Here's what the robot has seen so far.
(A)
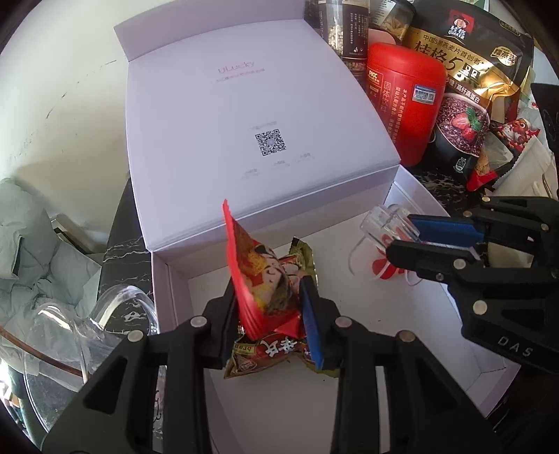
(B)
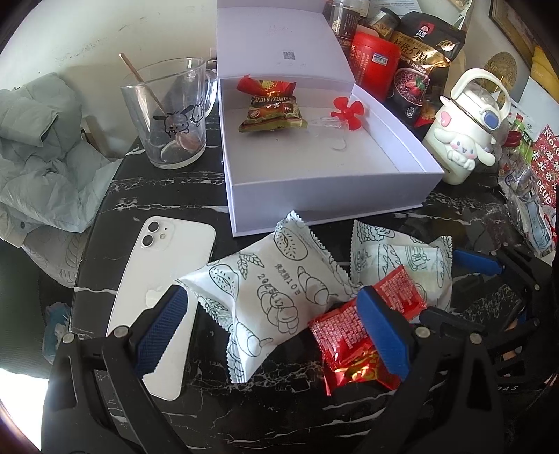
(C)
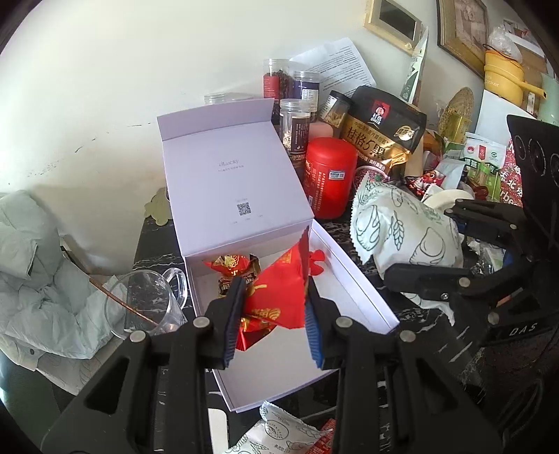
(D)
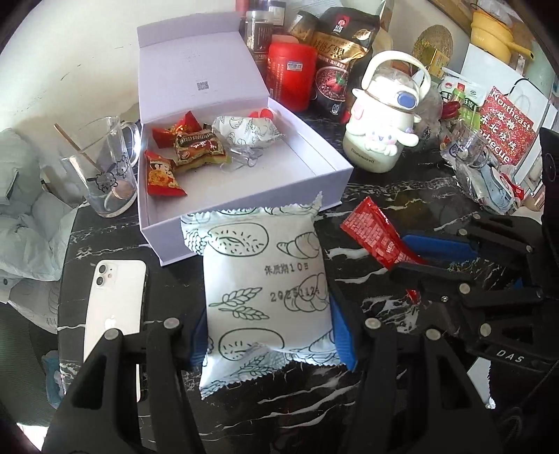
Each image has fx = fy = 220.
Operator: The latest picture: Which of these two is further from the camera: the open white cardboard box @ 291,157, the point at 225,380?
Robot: the open white cardboard box @ 291,157
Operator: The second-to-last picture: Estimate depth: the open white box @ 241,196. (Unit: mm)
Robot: 343 millimeters
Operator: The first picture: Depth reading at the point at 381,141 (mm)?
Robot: 165 millimeters
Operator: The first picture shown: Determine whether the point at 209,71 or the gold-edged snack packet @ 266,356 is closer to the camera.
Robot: the gold-edged snack packet @ 266,356
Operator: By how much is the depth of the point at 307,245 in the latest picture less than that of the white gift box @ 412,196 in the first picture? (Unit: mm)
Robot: 65 millimeters
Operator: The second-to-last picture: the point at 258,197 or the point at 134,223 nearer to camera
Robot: the point at 258,197
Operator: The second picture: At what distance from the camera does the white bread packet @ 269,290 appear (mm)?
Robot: 110 millimeters
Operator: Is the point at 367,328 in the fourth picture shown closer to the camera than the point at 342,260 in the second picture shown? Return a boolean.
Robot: true
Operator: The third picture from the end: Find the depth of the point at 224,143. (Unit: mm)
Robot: 157 millimeters
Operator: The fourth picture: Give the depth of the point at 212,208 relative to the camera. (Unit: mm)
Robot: 171 millimeters
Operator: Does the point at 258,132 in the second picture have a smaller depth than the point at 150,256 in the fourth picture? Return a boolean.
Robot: false
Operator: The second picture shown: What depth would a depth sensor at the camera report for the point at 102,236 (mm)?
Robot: 166 millimeters
